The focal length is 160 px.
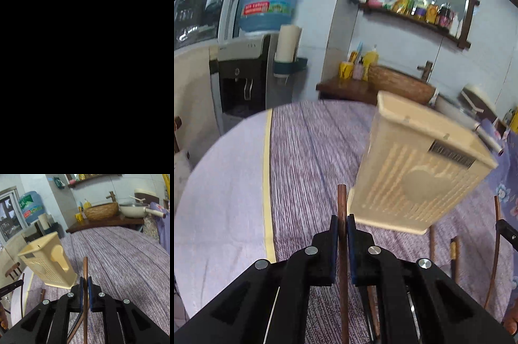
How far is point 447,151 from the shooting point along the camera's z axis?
11.8 centimetres

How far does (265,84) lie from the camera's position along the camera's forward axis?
0.557 metres

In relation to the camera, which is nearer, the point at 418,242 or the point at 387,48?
the point at 418,242

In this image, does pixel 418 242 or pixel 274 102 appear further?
pixel 274 102

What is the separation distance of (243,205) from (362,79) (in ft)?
3.292

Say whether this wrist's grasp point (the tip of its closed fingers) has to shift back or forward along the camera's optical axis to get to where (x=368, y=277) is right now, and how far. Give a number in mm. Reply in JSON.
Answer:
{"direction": "back", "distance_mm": 70}

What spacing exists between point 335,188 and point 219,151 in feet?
0.790

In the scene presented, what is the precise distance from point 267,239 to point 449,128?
0.263 meters

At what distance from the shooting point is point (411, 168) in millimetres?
139

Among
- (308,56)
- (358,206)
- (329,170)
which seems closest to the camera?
(358,206)

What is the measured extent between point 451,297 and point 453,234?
0.247 m

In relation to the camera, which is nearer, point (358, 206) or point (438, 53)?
point (358, 206)

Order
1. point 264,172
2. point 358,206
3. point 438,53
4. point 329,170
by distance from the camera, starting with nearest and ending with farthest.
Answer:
point 358,206 < point 264,172 < point 329,170 < point 438,53

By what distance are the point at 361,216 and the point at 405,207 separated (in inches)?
2.39

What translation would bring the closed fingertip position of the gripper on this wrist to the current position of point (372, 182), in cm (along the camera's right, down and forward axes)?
(3.0, -2.9, 3.1)

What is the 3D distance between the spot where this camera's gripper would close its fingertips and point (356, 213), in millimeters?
82

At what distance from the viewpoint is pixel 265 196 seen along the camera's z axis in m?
0.210

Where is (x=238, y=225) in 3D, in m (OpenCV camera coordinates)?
(-0.139, 0.068, 0.168)

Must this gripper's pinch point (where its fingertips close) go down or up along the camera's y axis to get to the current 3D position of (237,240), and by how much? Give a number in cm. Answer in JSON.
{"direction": "down", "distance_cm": 4.4}

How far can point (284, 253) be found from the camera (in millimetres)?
162

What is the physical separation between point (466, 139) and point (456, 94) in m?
1.080

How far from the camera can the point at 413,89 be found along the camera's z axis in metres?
0.625

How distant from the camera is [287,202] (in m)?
0.213

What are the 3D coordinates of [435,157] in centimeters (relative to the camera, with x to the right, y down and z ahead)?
(7.8, -1.3, 12.5)

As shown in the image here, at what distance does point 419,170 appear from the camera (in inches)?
5.44

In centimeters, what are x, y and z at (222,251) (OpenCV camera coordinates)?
(-15.0, 9.6, 13.6)

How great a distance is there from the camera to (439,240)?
0.215 metres
